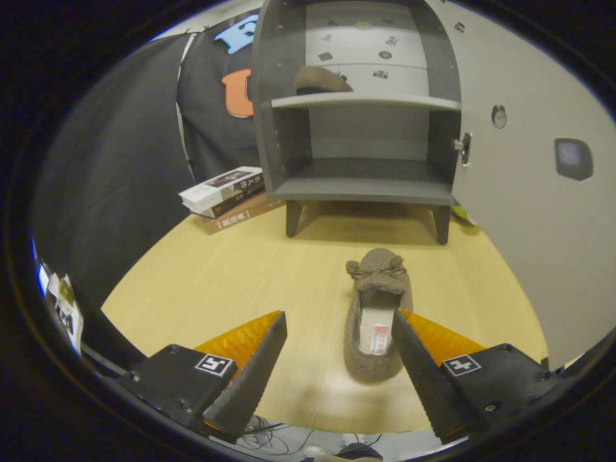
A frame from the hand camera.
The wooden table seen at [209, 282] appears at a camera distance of 0.357 meters.
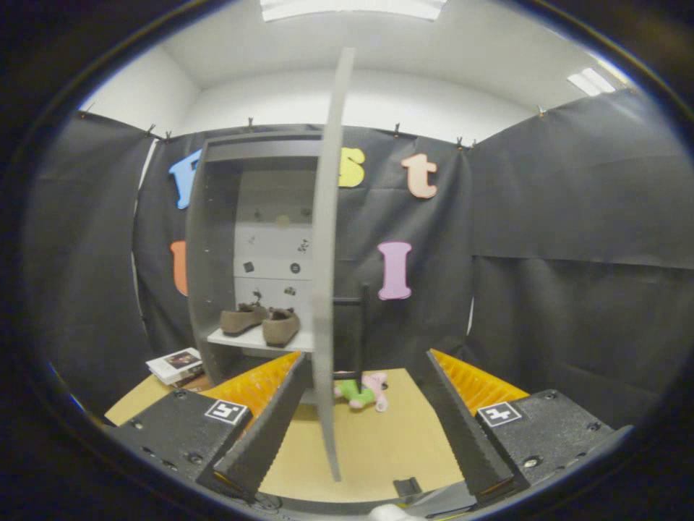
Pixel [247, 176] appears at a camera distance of 0.811 meters.
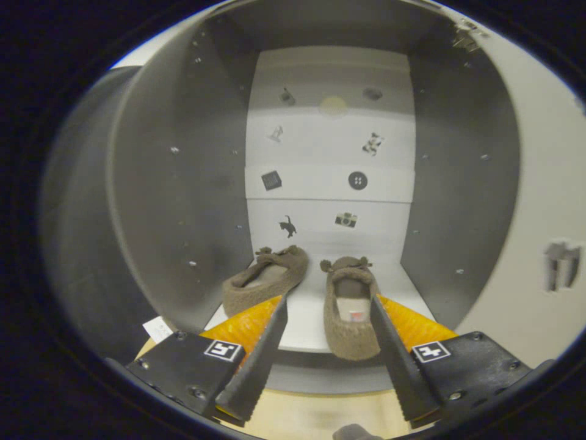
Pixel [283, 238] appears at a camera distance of 0.423 meters.
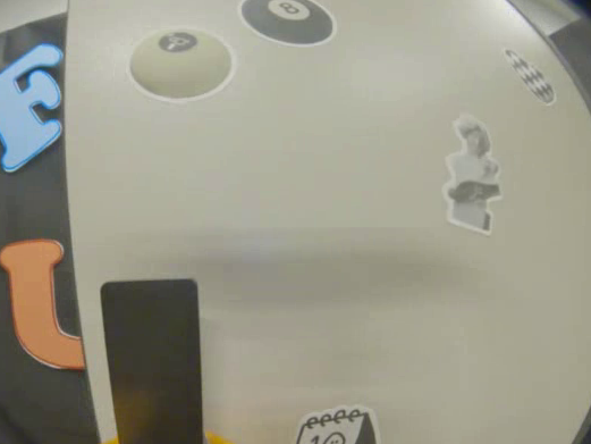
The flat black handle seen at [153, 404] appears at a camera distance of 0.097 meters.
